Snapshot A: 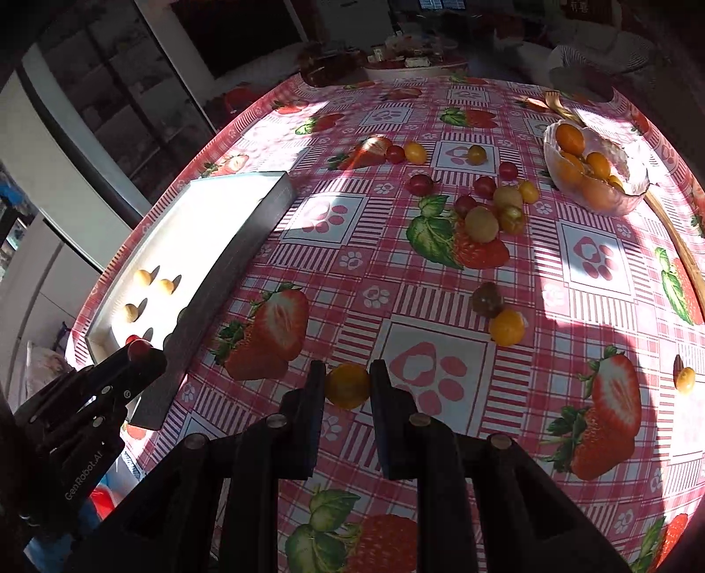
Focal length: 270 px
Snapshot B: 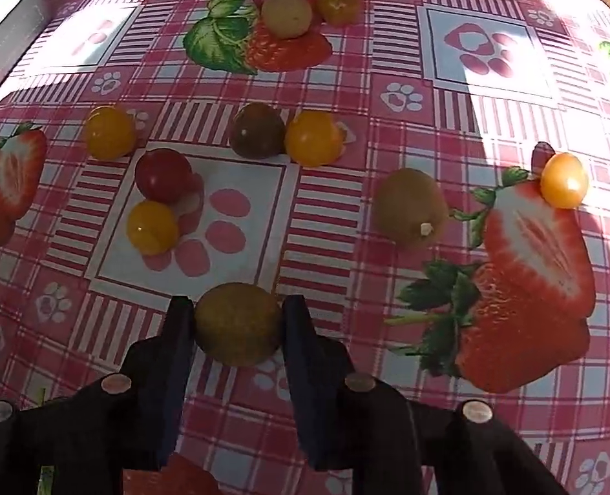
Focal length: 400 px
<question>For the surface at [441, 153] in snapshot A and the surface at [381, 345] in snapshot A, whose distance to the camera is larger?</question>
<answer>The surface at [441, 153] in snapshot A sits farther back.</answer>
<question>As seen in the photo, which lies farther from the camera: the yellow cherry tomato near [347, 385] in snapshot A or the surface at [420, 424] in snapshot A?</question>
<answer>My answer is the yellow cherry tomato near [347, 385] in snapshot A.</answer>
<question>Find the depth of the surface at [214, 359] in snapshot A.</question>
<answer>Close to 7.9 in.</answer>
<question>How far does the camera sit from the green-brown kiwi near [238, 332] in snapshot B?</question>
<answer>Somewhere near 4.1 in.</answer>
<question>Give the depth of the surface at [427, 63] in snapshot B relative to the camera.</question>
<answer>The camera is 6.8 in from the surface at [427, 63] in snapshot B.</answer>
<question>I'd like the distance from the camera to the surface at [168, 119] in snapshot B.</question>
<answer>Roughly 6.6 in from the viewpoint.</answer>
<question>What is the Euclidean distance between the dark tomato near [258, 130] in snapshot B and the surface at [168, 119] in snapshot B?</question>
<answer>About 2.1 in, straight-line.</answer>
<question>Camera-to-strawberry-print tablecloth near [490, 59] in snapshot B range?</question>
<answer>Roughly 6.8 in from the viewpoint.</answer>
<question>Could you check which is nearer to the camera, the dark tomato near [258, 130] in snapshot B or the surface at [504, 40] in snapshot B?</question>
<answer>The dark tomato near [258, 130] in snapshot B, I think.</answer>
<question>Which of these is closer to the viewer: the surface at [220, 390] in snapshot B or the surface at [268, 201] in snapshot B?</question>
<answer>That would be the surface at [220, 390] in snapshot B.</answer>
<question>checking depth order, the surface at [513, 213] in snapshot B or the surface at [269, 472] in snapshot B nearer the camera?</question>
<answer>The surface at [269, 472] in snapshot B sits closer.</answer>
